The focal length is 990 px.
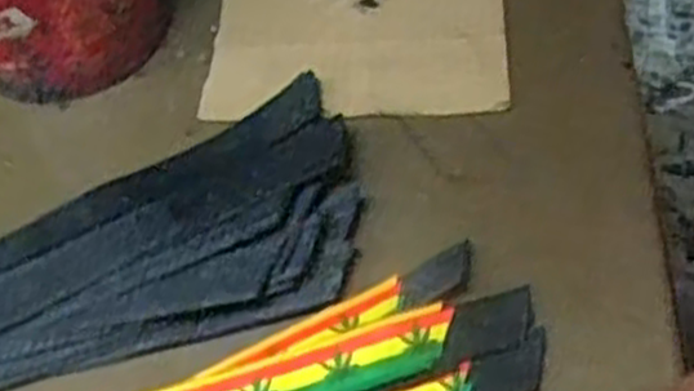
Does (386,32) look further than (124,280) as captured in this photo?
Yes

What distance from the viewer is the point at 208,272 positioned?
1.390 feet

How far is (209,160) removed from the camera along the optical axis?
46.5cm

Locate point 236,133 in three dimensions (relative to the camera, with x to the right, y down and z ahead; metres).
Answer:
(-0.053, -0.030, 0.480)

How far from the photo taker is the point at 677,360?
1.284 ft

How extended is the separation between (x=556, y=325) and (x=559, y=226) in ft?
0.166

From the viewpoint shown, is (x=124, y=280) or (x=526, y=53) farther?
(x=526, y=53)

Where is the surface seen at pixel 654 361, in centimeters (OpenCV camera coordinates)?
(12.3, 6.7, 39.3)

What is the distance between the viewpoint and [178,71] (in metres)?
0.523

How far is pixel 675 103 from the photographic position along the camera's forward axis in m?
0.680

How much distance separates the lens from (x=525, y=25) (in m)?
0.505

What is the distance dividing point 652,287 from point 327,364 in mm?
141

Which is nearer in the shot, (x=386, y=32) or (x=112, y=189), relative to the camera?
(x=112, y=189)

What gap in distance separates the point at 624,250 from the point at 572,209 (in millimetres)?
31

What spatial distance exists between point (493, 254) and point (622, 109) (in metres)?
0.104

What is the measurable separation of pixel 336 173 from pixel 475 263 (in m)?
0.078

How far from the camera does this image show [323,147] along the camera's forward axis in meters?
0.465

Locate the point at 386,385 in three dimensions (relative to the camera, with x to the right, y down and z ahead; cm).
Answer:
(1.6, 7.3, 38.9)

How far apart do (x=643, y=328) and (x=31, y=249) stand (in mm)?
262

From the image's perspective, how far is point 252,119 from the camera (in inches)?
18.99

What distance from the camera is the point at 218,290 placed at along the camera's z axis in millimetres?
420
